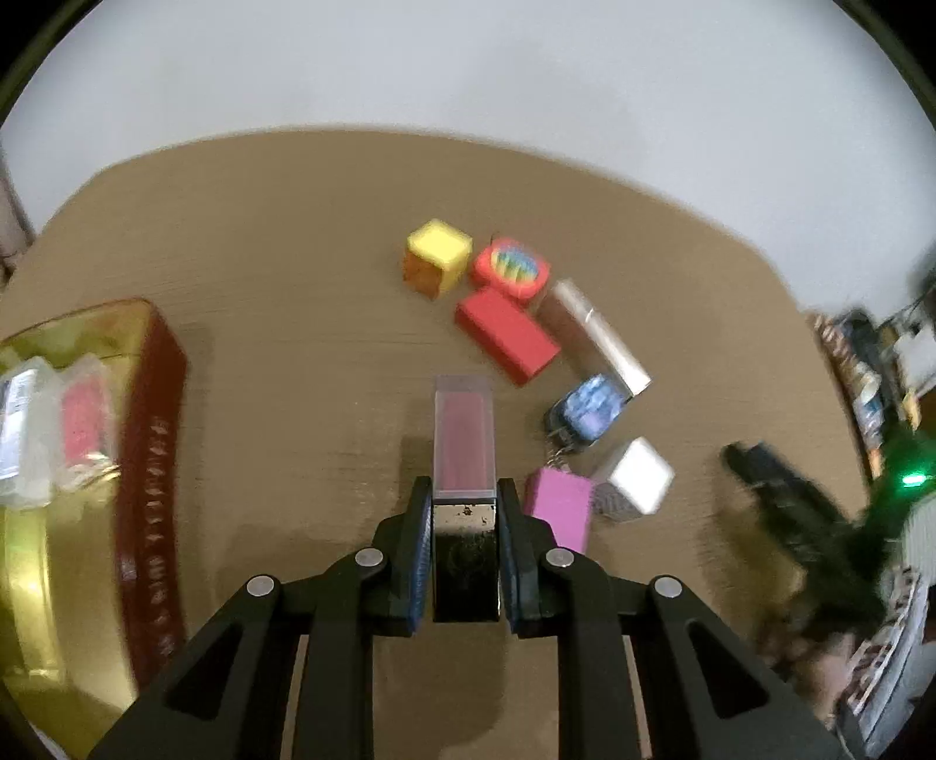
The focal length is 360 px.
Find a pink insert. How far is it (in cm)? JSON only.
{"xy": [464, 445], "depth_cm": 11.9}
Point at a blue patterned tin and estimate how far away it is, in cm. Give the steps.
Pixel: (588, 407)
Endpoints: (568, 393), (603, 434)
Span in the image = √((603 − 568)² + (434 − 393)²) = 54 px
True span ≈ 2.9 cm
Depth = focal length × true span / span in the image = 360 × 2.9 / 54 = 19.3 cm
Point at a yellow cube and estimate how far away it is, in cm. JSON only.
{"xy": [439, 258], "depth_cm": 19.9}
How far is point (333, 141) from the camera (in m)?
0.309
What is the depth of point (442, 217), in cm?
27.3
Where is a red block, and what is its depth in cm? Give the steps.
Pixel: (506, 337)
Endpoints: (470, 294), (541, 370)
Span in the image = √((541 − 470)² + (370 − 294)²) = 104 px
True span ≈ 6.2 cm
Depth = focal length × true span / span in the image = 360 × 6.2 / 104 = 21.5 cm
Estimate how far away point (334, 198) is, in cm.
26.0
